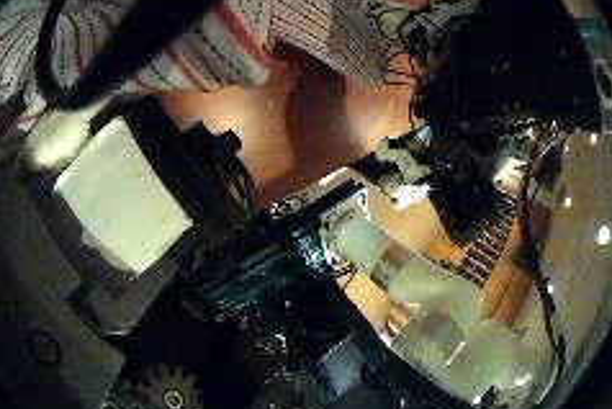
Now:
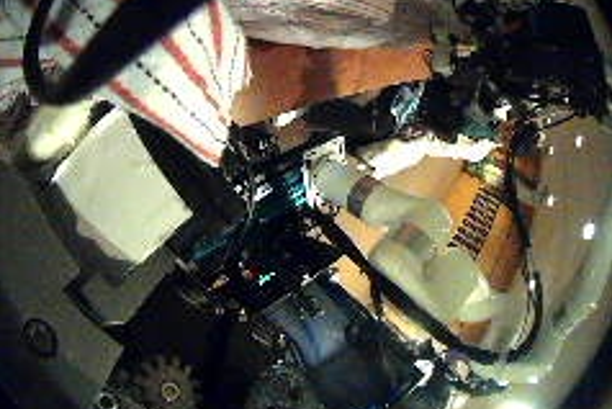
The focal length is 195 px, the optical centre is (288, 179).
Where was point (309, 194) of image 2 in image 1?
[328, 253]
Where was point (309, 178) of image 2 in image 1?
[328, 241]
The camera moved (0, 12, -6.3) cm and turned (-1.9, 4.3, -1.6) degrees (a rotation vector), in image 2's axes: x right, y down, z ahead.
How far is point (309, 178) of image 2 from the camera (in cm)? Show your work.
Match in image 1: (328, 241)
Lens distortion: small
With the camera's turn undone = (328, 241) rotated by (1.9, -4.3, 1.6) degrees = (311, 234)
Shift in y = 234 - 178 = 56 px
Pixels from centre = 234 - 179 = 55 px
Depth = (focal length × move down - pixels from centre × move ahead) / shift = (195 × 12 - 55 × (-6.3)) / 56 = (2340 - (-346.5)) / 56 = 2686.5 / 56 = 48.0 cm
